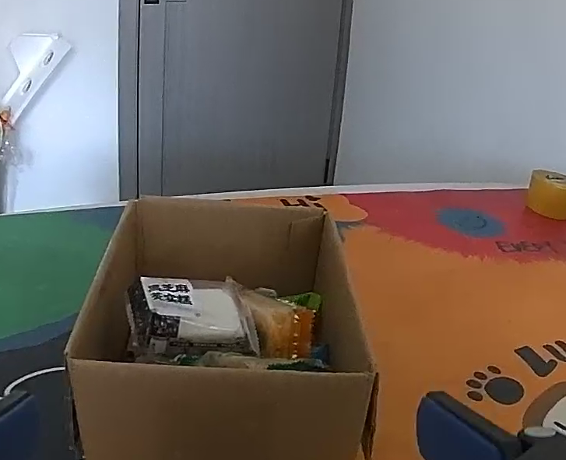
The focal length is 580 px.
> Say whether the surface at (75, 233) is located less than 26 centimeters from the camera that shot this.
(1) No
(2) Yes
(1)
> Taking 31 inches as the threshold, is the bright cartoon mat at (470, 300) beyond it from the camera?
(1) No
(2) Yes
(1)
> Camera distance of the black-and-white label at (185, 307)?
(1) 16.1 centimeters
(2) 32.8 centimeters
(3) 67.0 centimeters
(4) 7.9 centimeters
(2)
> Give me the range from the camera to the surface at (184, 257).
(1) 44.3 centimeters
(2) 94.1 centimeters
(1)
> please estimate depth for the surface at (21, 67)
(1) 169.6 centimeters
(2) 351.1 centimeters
(1)
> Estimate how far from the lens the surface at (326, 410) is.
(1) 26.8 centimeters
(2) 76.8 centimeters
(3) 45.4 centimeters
(1)
